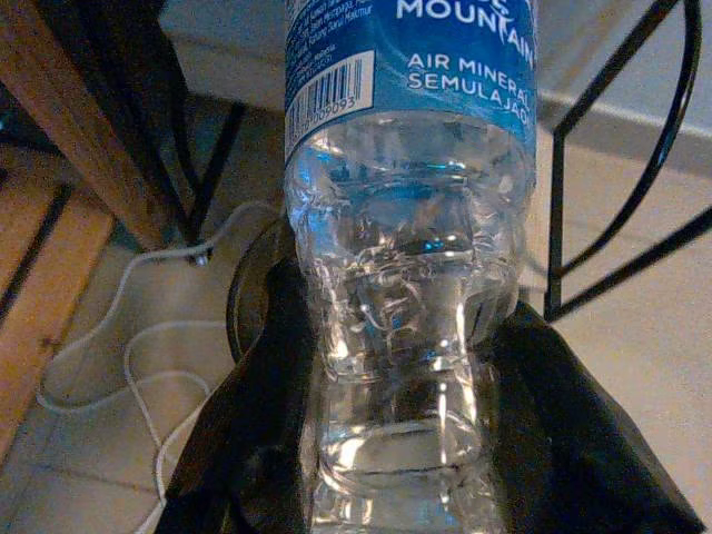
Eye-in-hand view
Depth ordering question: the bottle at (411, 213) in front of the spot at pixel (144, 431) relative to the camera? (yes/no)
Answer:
yes
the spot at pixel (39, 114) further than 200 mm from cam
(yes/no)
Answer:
yes
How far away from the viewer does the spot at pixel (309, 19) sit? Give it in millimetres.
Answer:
The spot at pixel (309, 19) sits about 83 mm away.
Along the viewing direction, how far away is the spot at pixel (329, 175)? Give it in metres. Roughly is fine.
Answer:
The spot at pixel (329, 175) sits about 0.08 m away.
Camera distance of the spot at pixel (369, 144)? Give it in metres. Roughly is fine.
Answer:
It's roughly 0.08 m from the lens.
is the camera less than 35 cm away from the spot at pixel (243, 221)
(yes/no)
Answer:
no
